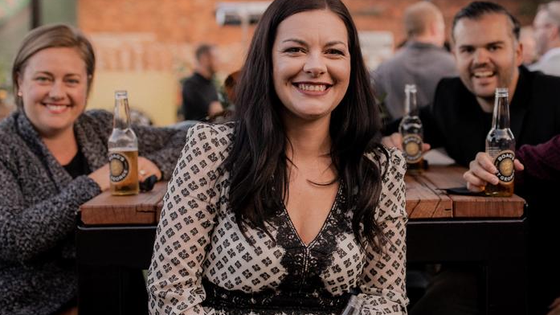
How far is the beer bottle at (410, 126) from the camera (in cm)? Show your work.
Edge pixels: (407, 84), (413, 168)
Real size ≈ 26.9 cm
Size in the image = √((413 − 407)² + (168 − 84)²) = 84 px
Focal length ≈ 840 px
Depth = focal length × real size ÷ size in the image = 840 × 26.9 ÷ 84 = 269.0 cm
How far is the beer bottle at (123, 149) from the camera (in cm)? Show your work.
Edge pixels: (122, 90), (124, 195)
Real size ≈ 25.8 cm
Size in the image = √((124 − 122)² + (195 − 90)²) = 105 px
Depth = focal length × real size ÷ size in the image = 840 × 25.8 ÷ 105 = 206.4 cm
